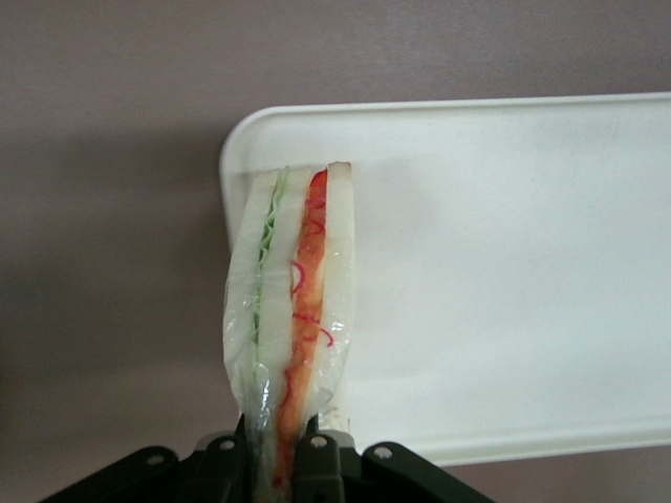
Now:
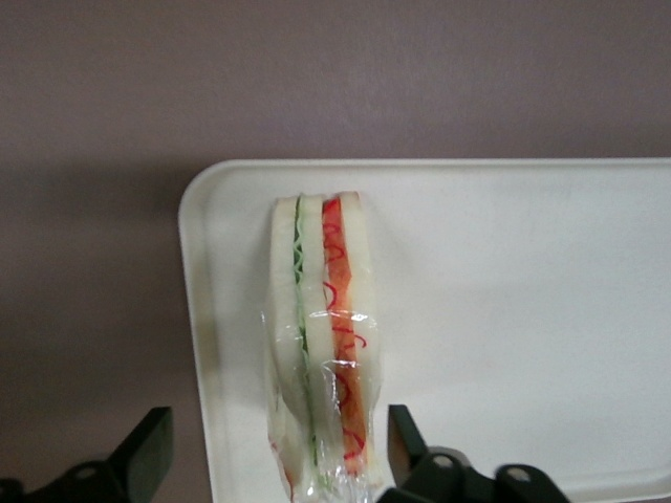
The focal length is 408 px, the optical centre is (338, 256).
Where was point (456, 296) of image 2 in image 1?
[495, 241]
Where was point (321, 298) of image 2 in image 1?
moved
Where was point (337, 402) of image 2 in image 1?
moved
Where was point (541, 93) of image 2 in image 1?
[590, 24]
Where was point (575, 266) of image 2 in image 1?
[619, 210]
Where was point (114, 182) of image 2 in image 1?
[159, 133]
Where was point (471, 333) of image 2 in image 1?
[510, 279]
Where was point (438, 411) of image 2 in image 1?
[476, 356]
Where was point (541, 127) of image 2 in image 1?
[589, 62]
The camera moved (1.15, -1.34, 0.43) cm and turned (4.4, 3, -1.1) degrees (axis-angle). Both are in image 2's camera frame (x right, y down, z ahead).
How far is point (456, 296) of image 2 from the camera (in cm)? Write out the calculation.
Match in image 1: (495, 241)
Lens distortion: small
Corrected for the turn = (495, 241) rotated by (-4.4, -3, 1.1) degrees = (471, 275)
Disparity in y = 275 - 296 = -21 px
Pixels from centre = 275 - 256 = 19 px
Depth = (focal length * move down - pixels from centre * move ahead) / disparity = (408 * (-1.34) - 19 * 0.43) / (-21) = (-546.72 - 8.17) / (-21) = -554.89 / (-21) = 26.4 cm
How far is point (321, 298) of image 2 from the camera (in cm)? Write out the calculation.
Match in image 1: it moved, so can't triangulate
Depth by eye ~ 18.6 cm
